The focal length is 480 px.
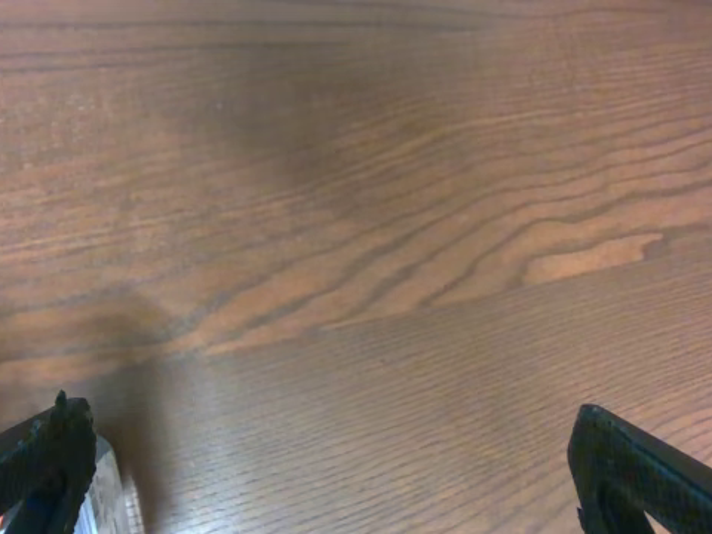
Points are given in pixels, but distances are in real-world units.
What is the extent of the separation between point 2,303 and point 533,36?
1.329ft

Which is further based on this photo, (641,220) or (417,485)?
(641,220)

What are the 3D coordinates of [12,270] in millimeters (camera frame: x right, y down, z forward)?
(-202, 2, 271)

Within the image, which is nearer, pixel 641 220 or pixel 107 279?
pixel 107 279

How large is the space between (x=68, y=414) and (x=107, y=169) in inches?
9.60

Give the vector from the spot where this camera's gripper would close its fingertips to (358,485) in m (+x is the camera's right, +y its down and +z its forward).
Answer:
(0.006, 0.103, 0.207)

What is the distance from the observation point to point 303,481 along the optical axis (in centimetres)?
29.5

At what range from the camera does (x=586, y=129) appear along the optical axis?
369 mm

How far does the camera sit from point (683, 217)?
379 millimetres

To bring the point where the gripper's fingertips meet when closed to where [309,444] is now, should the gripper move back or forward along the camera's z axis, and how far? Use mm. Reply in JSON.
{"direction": "forward", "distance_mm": 203}

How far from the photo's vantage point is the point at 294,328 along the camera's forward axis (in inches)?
11.97

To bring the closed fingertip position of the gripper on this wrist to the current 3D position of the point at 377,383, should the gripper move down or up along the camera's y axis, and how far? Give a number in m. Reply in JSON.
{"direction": "down", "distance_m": 0.041}

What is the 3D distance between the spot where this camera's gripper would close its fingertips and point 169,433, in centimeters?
22.4

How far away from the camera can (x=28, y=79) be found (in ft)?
0.931

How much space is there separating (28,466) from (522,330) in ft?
1.030

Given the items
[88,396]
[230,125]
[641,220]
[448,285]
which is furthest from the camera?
[641,220]

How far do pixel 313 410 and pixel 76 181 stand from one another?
0.203 m

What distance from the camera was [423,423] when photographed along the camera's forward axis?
1.035 ft

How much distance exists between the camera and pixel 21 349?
267 millimetres

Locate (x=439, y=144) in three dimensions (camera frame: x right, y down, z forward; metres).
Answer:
(0.058, -0.086, 0.341)

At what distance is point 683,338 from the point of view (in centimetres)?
36.7

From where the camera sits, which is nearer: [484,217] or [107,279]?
[107,279]

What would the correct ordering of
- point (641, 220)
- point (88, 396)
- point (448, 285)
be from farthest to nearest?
point (641, 220), point (448, 285), point (88, 396)

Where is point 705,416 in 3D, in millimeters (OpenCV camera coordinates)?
(255, 109, 363)

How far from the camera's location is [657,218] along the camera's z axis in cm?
37.4

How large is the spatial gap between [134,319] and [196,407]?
6.5 centimetres

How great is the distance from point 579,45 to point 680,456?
1.257ft
